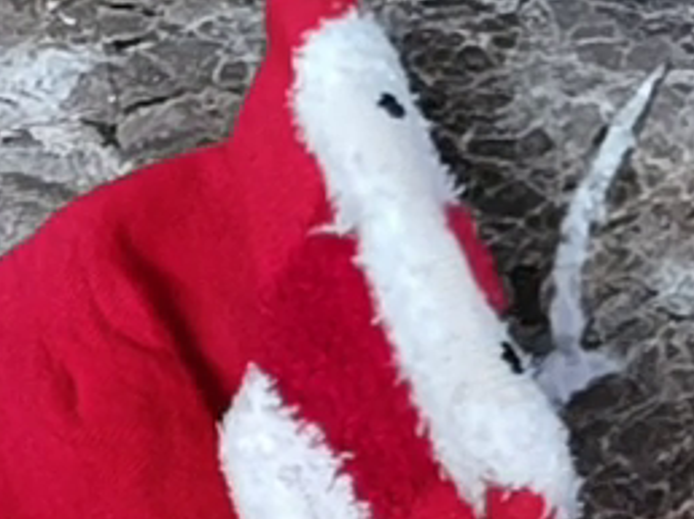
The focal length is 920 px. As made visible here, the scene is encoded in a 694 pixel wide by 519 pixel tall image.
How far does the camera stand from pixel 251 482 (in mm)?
101

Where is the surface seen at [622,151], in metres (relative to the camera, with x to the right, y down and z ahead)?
(0.040, -0.016, 0.131)

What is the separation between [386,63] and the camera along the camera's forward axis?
0.105 metres

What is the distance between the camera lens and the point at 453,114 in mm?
134

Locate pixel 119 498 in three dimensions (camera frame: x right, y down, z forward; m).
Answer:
(-0.030, 0.030, 0.114)

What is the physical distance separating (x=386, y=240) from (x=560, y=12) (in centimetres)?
6.2

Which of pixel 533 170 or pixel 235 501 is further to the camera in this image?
pixel 533 170

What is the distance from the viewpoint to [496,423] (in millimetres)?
83

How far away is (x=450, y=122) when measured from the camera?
13.4 centimetres

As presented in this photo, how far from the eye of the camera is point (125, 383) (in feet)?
0.378

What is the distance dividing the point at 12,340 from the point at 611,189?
0.287ft

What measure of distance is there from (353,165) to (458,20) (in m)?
0.048

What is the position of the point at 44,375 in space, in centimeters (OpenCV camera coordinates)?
(-4.1, 1.5, 11.9)

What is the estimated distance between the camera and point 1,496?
0.386 feet

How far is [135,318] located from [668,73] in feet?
0.281

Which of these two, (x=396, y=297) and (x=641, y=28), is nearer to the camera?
(x=396, y=297)

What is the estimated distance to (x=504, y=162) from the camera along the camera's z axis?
0.132 m

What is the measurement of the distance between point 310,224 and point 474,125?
0.040 metres

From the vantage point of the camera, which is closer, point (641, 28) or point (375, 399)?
point (375, 399)

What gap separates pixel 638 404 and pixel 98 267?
7.5 centimetres

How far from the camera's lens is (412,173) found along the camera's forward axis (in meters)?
0.099
